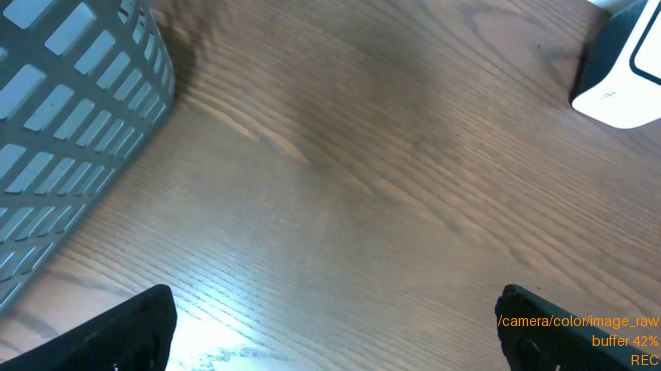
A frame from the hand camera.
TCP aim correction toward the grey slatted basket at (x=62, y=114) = left by 142 mm, up by 30 mm
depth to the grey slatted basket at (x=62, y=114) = 174 mm
